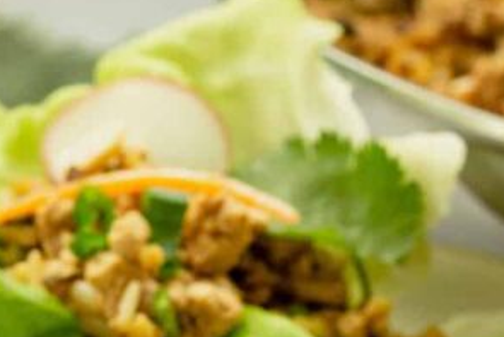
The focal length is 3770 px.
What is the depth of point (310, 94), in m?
0.76
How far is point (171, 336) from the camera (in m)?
0.71
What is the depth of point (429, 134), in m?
0.76
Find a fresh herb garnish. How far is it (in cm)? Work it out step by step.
Position in the image: (344, 195)
Endpoints: (255, 159), (422, 228)
Size in pixels = √((422 − 255)² + (228 − 159)²) = 181 px
Physical size ≈ 3.5 cm
Depth = focal length × physical size ÷ size in pixels = 3770 × 3.5 ÷ 181 = 72.9 cm
